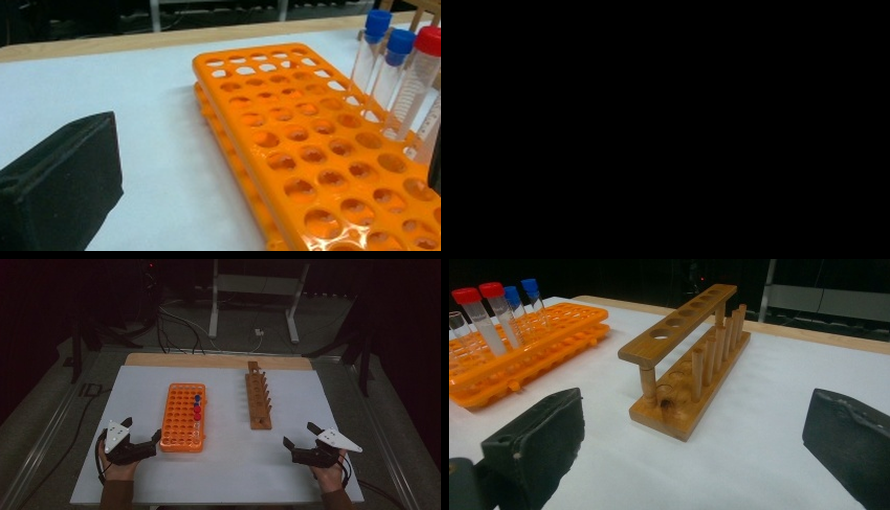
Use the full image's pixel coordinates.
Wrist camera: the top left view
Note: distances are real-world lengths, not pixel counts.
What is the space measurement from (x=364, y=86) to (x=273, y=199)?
0.128 m

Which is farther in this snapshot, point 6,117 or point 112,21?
point 112,21

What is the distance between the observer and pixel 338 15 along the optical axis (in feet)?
7.763

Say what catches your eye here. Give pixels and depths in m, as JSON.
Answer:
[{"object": "orange rack", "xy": [315, 157], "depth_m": 0.203}]

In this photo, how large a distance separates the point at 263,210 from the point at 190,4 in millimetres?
2162

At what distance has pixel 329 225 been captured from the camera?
0.526 ft

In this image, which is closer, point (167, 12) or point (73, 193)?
point (73, 193)

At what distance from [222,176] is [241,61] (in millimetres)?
121

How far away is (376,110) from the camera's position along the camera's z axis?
0.727 ft

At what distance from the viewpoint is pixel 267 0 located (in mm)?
2280

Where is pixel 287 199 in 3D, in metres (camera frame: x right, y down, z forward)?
(0.036, 0.040, 0.170)

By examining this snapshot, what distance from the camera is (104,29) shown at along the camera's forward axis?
66.63 inches

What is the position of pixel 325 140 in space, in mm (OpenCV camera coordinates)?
(70, 10, 208)

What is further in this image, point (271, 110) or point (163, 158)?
point (163, 158)

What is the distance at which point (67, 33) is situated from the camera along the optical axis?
1.897 m

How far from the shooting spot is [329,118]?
22.7cm

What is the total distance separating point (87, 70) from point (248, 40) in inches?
8.37

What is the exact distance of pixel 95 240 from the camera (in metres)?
0.205
